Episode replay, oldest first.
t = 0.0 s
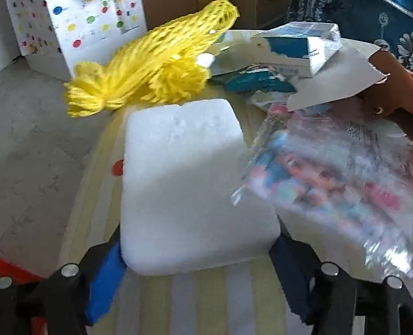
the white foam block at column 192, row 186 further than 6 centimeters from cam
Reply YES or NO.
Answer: YES
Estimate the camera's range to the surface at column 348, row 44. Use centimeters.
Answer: 32.0
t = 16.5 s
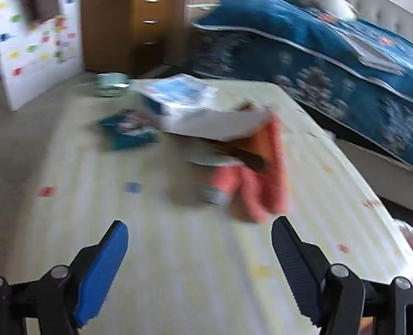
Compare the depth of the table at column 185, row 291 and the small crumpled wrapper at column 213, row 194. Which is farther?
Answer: small crumpled wrapper
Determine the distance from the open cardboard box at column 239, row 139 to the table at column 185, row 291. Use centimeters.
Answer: 14.9
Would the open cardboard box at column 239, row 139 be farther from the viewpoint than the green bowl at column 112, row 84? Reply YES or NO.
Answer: NO
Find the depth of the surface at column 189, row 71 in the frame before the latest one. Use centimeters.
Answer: 17.4
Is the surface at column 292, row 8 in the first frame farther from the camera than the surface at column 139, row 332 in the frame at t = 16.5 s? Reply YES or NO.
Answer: YES
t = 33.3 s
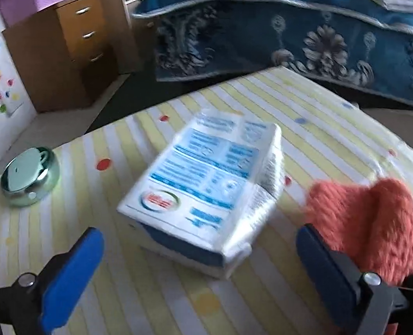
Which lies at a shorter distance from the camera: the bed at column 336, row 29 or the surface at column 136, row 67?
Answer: bed at column 336, row 29
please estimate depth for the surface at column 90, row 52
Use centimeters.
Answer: 104.4
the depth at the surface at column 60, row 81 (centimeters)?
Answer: 102.8
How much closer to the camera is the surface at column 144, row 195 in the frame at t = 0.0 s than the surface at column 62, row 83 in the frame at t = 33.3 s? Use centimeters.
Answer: 93.6
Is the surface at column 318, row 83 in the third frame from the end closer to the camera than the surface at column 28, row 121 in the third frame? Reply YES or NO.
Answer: YES
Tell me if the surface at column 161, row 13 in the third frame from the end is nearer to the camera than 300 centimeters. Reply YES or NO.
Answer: YES
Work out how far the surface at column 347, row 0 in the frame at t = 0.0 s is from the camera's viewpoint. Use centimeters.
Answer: 36.6
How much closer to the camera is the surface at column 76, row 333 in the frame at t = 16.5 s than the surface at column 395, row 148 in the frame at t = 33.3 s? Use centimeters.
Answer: 14.2
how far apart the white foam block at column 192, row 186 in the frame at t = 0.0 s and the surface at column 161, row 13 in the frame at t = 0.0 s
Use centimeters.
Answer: 150.0
